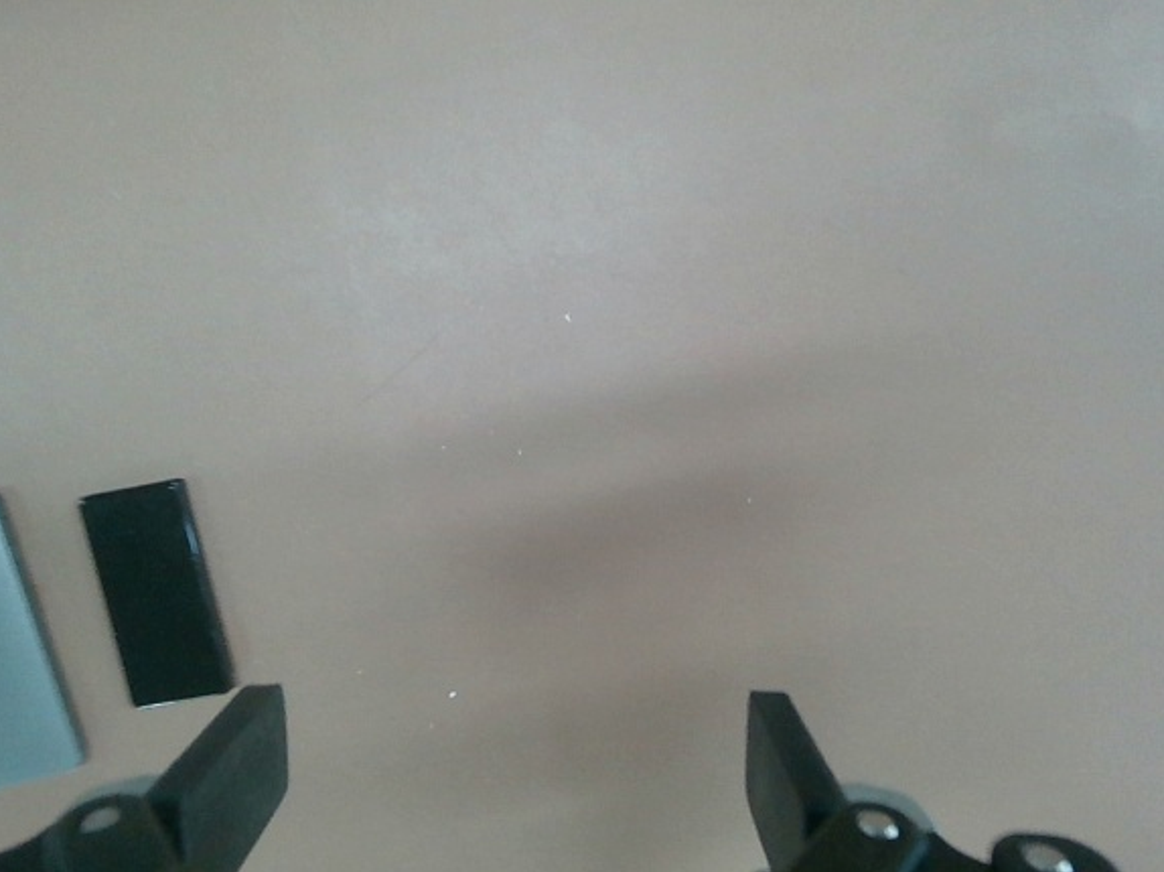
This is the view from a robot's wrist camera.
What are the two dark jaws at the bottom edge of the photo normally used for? Gripping and holding objects
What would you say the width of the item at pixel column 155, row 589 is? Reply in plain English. It's about 7.8 cm across.
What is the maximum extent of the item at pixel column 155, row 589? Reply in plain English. Roughly 15.9 cm at its longest.
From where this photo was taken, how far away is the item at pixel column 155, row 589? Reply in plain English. Approximately 55.2 cm.
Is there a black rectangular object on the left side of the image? Yes, a black rectangular object lies on the left side.
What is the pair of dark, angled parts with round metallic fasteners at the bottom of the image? The fingers of a gripper
